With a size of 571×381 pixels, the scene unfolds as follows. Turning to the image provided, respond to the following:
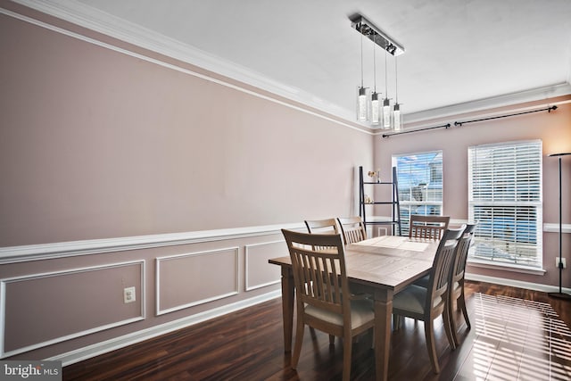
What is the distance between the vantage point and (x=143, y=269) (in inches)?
102

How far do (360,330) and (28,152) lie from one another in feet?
8.29

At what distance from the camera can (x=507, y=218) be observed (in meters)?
4.20

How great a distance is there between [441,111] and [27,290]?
5.39 m

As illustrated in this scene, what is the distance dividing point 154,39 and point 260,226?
2.15m

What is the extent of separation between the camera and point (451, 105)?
4.65 metres

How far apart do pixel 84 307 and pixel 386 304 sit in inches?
86.0

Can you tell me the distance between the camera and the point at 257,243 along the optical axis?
11.6ft

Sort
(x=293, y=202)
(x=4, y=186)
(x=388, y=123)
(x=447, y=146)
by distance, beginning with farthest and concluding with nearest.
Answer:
(x=447, y=146) > (x=293, y=202) > (x=388, y=123) > (x=4, y=186)

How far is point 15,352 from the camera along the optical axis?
1.99 metres

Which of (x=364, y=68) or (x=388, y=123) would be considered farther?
(x=364, y=68)

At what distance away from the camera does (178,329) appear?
277 cm

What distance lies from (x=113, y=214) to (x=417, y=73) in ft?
11.2

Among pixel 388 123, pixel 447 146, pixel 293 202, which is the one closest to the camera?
pixel 388 123

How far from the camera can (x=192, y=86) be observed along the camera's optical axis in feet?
9.66

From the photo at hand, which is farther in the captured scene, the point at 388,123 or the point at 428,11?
the point at 388,123

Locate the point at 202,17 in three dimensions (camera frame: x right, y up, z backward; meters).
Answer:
(-0.65, 1.36, -2.36)

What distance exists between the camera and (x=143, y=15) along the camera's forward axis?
2.35m

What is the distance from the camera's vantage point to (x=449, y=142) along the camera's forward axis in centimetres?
473

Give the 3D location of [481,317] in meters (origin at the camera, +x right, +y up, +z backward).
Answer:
(1.99, -1.28, -3.04)

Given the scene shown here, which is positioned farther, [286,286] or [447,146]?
[447,146]

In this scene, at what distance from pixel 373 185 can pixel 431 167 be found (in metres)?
1.06

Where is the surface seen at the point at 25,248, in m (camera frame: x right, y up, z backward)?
(-1.76, -0.39, -2.03)
